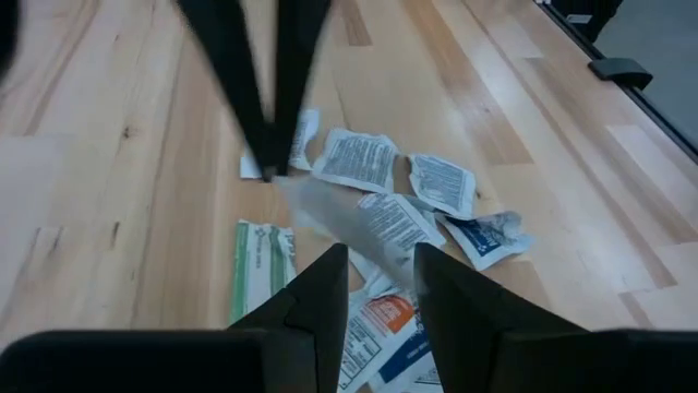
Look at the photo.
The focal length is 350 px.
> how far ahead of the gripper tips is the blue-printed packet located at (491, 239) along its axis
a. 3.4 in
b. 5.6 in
a. 3.4 in
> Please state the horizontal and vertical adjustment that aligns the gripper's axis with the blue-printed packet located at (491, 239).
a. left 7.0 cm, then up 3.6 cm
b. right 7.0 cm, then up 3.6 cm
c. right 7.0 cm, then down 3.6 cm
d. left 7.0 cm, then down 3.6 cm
c. right 7.0 cm, then down 3.6 cm
